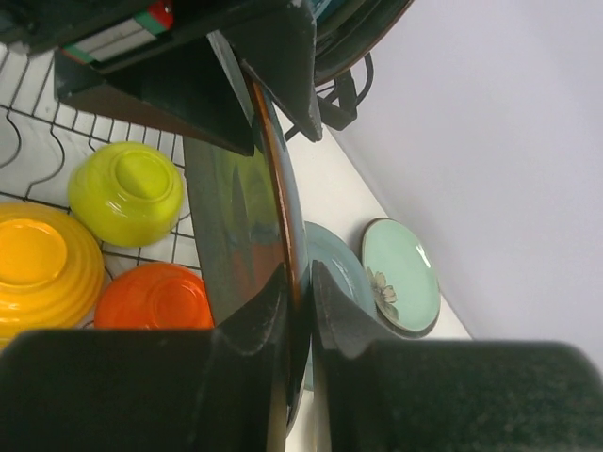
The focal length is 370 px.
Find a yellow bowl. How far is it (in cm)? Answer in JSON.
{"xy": [126, 192], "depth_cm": 34.0}
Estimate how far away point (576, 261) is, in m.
0.614
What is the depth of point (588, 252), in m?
0.598
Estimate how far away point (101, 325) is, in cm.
31.8
